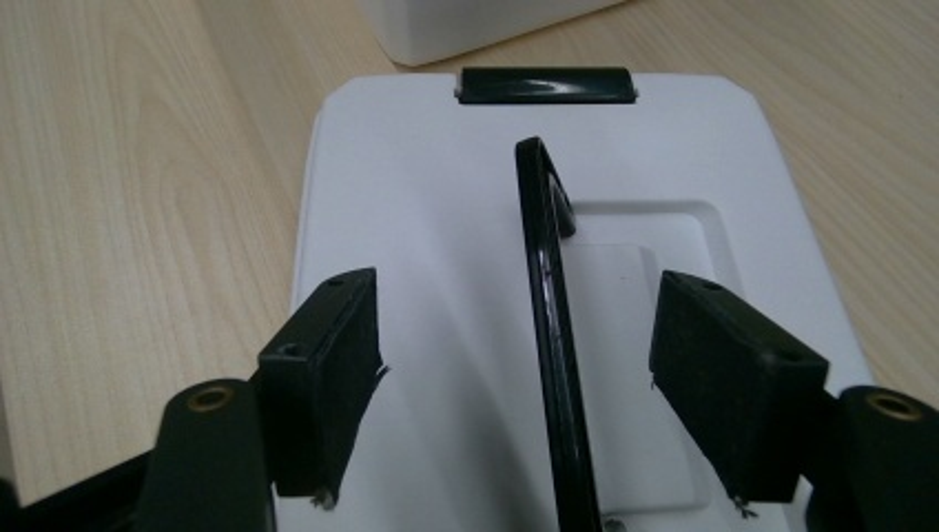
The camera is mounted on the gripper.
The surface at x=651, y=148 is 29 mm above the table.
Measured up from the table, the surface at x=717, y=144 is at 29 mm.
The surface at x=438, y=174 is 28 mm above the table.
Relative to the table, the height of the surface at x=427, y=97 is 28 mm.
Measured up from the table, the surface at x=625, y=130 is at 29 mm.
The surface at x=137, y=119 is 0 mm above the table.
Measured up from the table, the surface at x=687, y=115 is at 29 mm.
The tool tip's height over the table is 64 mm.
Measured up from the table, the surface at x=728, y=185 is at 29 mm.
